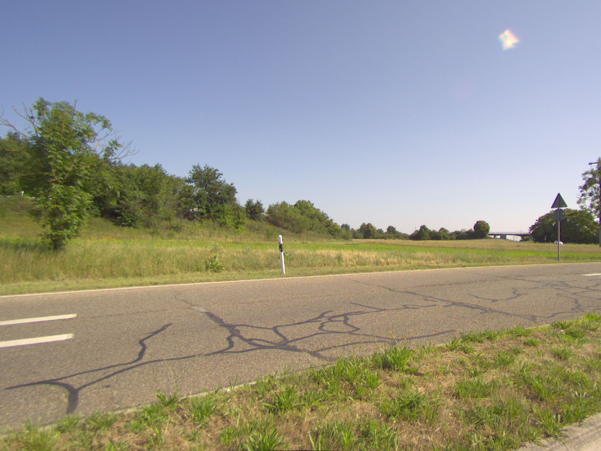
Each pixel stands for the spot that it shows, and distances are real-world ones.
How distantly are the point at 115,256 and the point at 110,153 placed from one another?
128 inches

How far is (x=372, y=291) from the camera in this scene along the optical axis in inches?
329

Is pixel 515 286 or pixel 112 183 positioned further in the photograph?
pixel 112 183

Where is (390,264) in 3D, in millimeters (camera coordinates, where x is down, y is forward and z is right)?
(1429, 14123, 3438)

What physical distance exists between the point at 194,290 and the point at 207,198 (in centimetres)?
5122

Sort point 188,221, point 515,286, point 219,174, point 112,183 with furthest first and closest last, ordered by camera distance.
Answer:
point 219,174
point 188,221
point 112,183
point 515,286

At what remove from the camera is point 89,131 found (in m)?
12.0

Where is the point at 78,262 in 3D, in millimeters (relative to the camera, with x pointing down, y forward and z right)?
(1038, 10967, -6535)

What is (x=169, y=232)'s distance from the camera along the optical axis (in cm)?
4052

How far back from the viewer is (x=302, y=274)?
36.5ft

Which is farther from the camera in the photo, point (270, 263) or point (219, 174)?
point (219, 174)

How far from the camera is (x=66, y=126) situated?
37.7ft

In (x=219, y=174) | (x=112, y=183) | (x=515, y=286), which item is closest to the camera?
(x=515, y=286)

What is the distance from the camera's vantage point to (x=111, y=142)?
12.1 metres

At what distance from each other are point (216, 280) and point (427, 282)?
5.65 metres

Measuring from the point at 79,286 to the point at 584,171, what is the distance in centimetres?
3030

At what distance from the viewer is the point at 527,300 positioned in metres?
7.66

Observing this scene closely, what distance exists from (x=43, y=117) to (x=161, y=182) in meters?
35.8

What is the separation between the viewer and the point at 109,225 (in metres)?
39.8

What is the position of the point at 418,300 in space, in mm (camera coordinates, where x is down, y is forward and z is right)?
(1466, 7436, 2379)

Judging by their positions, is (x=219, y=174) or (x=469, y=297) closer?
(x=469, y=297)

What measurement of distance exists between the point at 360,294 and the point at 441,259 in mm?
10545

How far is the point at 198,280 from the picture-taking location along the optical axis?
977cm
